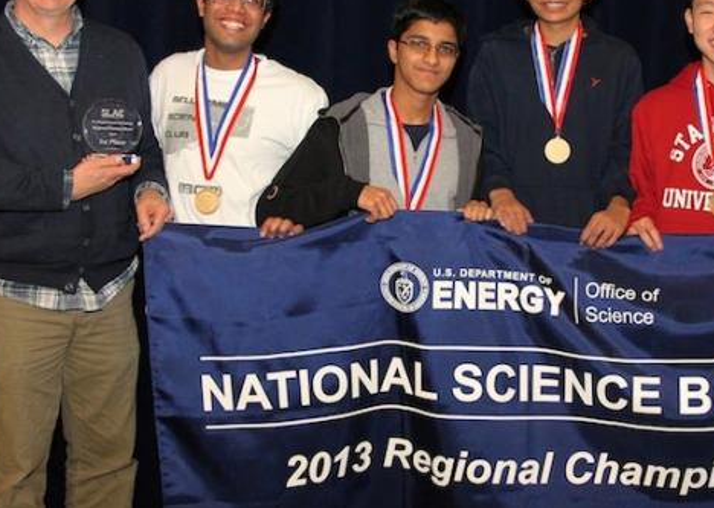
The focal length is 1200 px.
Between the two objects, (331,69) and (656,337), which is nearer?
(656,337)

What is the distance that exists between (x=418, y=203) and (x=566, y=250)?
18.0 inches

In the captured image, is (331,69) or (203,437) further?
(331,69)

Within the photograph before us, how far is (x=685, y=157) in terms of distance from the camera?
11.1 ft

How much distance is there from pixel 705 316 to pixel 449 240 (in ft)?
2.40

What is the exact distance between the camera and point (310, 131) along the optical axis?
11.3 feet

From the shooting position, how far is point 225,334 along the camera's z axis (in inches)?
129

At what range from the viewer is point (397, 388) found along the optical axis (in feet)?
10.9

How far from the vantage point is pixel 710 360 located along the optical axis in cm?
321

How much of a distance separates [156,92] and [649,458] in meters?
1.78

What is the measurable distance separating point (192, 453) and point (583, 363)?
1.09m

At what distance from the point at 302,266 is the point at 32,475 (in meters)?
1.00

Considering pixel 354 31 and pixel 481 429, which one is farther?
pixel 354 31

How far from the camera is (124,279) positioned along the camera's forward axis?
352 centimetres

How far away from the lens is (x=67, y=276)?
3.38m

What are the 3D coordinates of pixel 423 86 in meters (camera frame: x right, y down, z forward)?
(0.19, -0.47, 3.39)

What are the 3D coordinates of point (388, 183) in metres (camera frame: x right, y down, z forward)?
(0.09, -0.20, 3.43)

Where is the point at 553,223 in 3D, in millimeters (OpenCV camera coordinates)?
(590, -92, 3585)

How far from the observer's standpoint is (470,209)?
3.25 meters

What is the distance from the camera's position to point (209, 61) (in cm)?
359

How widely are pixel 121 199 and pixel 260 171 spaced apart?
0.40 m
